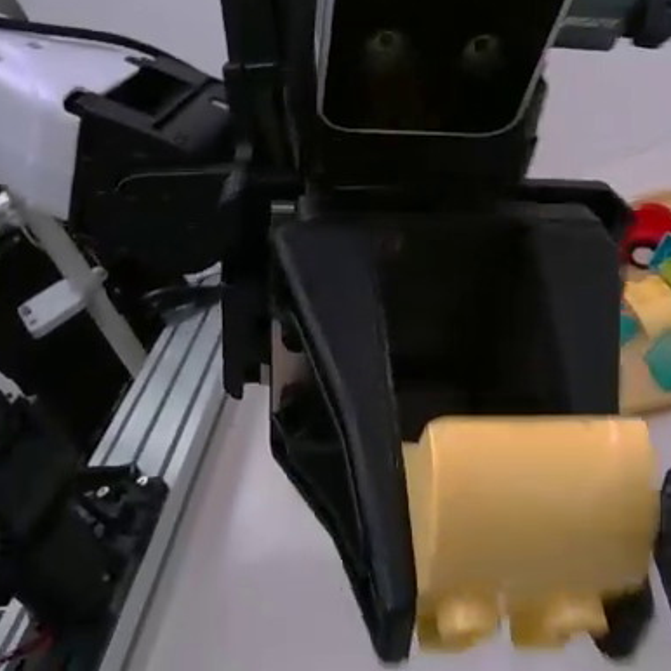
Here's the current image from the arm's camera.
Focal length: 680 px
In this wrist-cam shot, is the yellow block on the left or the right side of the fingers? Looks like right.
